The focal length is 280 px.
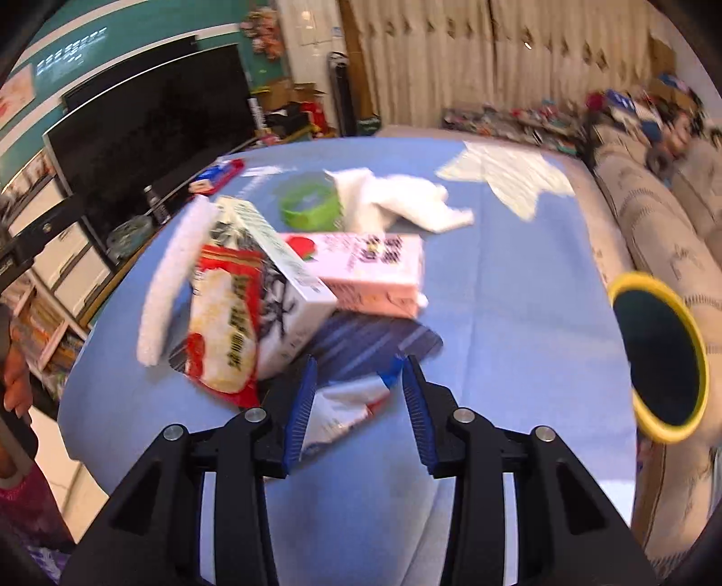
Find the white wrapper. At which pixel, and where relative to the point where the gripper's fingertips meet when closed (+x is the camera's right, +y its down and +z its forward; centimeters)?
(345, 407), offset (-0.8, 2.7, 1.8)

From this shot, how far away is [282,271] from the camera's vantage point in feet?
0.484

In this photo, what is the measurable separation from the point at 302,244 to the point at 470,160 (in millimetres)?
283

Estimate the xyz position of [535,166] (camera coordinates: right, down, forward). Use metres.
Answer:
(0.258, -0.188, 0.311)

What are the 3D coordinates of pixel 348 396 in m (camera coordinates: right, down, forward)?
(-0.006, 0.057, 0.148)

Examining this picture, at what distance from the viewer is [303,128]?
190.0 centimetres

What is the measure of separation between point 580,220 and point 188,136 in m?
1.989

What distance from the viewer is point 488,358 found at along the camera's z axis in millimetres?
172

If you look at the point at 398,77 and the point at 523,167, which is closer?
the point at 523,167

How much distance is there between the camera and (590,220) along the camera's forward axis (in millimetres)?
1036

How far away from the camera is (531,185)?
29.6 centimetres

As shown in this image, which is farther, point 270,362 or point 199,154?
point 199,154

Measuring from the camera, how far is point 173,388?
0.186m

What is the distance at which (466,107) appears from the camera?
2.074 m

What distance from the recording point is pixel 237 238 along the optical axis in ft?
0.547

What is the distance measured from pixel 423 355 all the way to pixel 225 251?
147 millimetres

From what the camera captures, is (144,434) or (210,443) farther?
(144,434)

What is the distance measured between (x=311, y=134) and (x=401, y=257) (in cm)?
226.8
